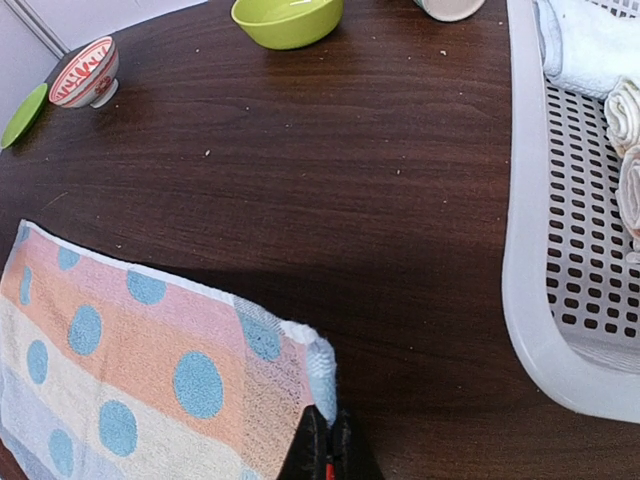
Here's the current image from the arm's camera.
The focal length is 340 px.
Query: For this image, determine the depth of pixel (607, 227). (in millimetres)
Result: About 167 millimetres.
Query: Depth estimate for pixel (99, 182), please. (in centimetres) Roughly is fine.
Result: About 30 centimetres.
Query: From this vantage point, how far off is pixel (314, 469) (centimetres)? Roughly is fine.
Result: About 6 centimetres.
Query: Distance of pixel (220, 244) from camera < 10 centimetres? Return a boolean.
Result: False
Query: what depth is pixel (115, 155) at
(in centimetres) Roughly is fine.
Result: About 31 centimetres.
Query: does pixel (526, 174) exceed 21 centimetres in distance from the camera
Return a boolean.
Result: False
